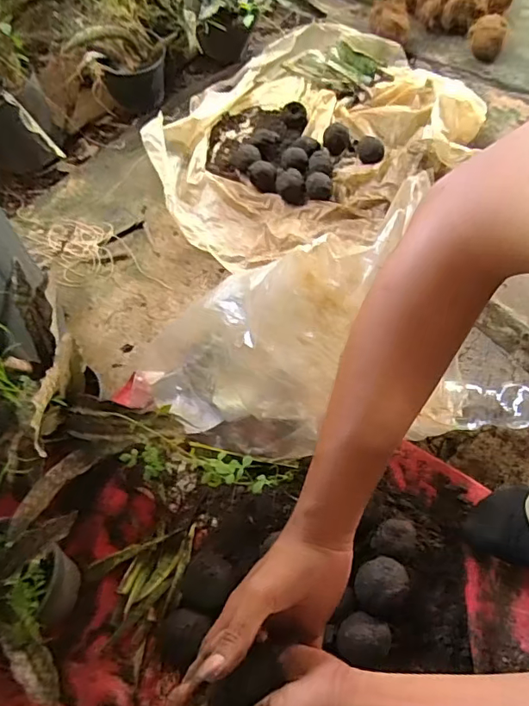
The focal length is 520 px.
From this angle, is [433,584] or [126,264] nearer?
[433,584]

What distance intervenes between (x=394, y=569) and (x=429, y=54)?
3.744 ft

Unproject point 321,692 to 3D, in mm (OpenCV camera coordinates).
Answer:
(37, 216, 307)

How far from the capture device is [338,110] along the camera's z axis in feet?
3.67

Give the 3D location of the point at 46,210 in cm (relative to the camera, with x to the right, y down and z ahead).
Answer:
(-41.4, -26.9, 109.6)

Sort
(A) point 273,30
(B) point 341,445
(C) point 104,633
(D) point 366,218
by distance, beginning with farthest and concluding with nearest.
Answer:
(A) point 273,30 > (D) point 366,218 > (C) point 104,633 > (B) point 341,445

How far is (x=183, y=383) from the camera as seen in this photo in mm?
745

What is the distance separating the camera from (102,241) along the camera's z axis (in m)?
1.01

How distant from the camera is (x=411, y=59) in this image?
119.1 centimetres

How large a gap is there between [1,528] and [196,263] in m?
0.52

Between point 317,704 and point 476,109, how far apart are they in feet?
3.37

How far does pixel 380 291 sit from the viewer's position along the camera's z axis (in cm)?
31.3

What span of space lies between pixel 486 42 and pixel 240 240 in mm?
718

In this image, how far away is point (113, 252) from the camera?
98.8cm

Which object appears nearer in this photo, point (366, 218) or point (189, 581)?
point (189, 581)

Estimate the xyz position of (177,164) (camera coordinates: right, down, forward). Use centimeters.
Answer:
(-16.2, -36.4, 108.1)

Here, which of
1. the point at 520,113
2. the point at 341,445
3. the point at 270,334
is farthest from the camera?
the point at 520,113

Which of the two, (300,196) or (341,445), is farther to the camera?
(300,196)

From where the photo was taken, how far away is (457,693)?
297 millimetres

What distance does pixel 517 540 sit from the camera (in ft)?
1.70

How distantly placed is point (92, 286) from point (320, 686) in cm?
79.4

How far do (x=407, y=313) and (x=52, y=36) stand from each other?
1.38 m

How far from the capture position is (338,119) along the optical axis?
3.617ft
